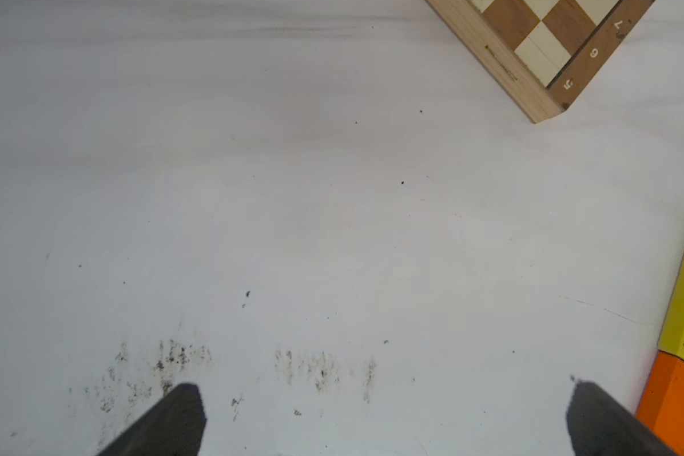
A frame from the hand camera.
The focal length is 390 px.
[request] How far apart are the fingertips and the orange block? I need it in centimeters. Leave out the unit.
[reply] 22.5
